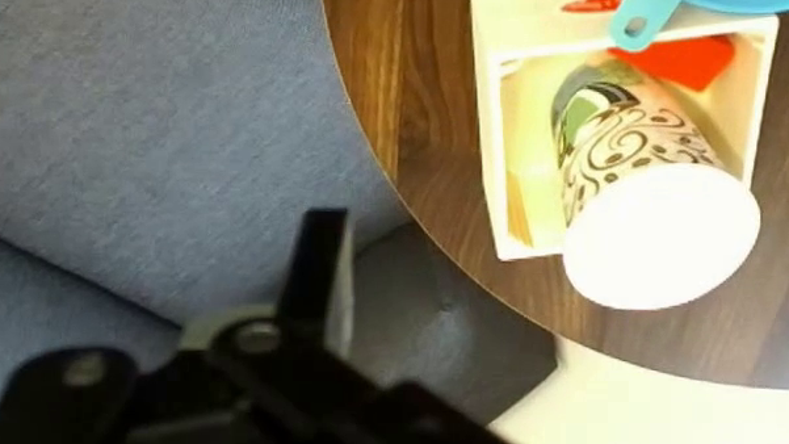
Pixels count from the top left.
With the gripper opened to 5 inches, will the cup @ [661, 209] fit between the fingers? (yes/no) Yes
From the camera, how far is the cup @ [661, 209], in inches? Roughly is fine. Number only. 17
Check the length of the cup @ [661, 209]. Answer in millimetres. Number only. 121
